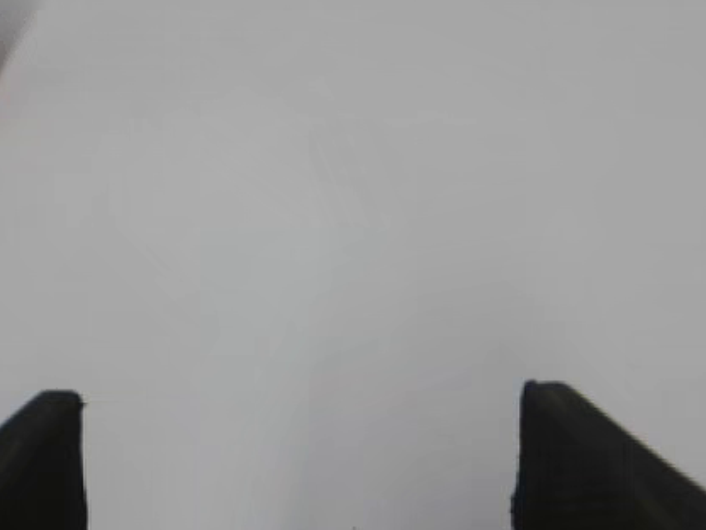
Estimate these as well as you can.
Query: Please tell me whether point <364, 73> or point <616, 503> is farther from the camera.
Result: point <364, 73>
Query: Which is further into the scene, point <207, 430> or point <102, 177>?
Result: point <102, 177>
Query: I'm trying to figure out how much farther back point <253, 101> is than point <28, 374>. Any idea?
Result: 11.3 centimeters
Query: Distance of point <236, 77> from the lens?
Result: 48.5 centimeters
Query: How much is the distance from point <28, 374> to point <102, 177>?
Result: 12.0 centimeters
